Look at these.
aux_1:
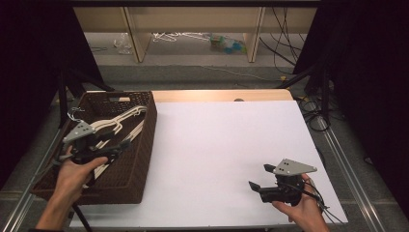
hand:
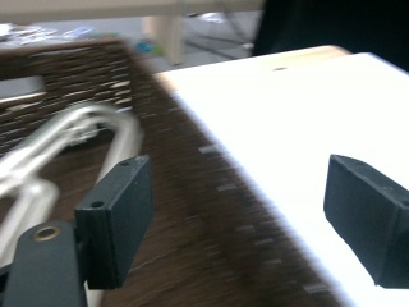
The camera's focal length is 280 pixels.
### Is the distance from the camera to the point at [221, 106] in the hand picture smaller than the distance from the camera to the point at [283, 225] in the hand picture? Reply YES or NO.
NO

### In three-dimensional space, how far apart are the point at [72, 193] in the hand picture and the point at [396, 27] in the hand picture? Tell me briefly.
Just about 1.223 metres.

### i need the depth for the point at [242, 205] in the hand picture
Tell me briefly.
It's 0.186 metres away.

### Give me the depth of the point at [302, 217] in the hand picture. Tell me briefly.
Close to 0.297 metres.

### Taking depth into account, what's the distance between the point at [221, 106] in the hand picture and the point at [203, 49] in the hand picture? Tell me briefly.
Roughly 1.742 metres.

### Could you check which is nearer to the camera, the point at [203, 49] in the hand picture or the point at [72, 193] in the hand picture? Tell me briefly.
the point at [72, 193] in the hand picture

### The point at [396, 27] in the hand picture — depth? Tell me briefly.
Roughly 0.996 metres from the viewpoint.

